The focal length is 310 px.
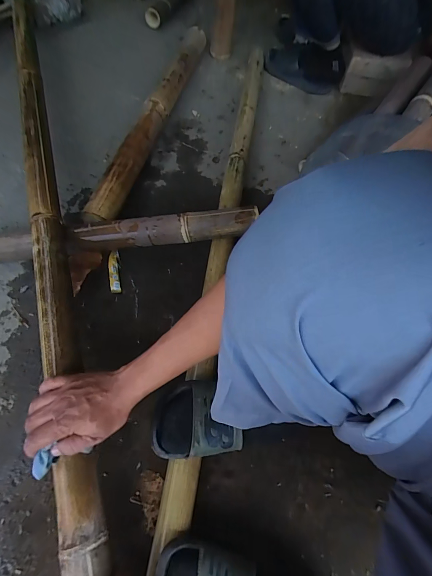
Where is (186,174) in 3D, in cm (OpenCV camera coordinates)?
(-8.9, -34.7, 95.6)

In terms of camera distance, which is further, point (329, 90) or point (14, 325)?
point (329, 90)

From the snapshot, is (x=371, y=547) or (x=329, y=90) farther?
(x=329, y=90)

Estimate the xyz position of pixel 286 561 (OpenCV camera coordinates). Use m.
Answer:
(0.112, 0.437, 0.501)

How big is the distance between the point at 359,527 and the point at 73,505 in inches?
18.05

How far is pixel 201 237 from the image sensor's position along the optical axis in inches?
28.00

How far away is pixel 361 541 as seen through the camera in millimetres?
519

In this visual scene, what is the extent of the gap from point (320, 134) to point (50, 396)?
109.5 centimetres

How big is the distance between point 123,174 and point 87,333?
427 mm

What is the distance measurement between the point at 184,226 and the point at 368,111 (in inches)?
35.31

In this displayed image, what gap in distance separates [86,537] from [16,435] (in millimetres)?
259

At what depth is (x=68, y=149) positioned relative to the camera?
940 mm

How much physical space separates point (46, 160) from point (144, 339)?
20.46 inches

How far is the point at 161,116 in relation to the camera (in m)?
1.017

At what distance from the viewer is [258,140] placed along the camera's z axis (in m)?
1.071

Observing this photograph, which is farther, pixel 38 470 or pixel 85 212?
pixel 85 212

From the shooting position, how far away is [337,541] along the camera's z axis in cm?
51.7

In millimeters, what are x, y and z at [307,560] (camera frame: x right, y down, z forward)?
(147, 436, 502)

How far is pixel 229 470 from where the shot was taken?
559mm

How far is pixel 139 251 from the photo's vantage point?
74.8cm

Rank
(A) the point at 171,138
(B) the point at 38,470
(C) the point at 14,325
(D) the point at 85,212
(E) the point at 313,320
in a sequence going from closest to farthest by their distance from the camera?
(E) the point at 313,320, (B) the point at 38,470, (C) the point at 14,325, (D) the point at 85,212, (A) the point at 171,138

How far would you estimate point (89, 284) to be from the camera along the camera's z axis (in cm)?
70.4

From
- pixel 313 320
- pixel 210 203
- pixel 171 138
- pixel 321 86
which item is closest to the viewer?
pixel 313 320
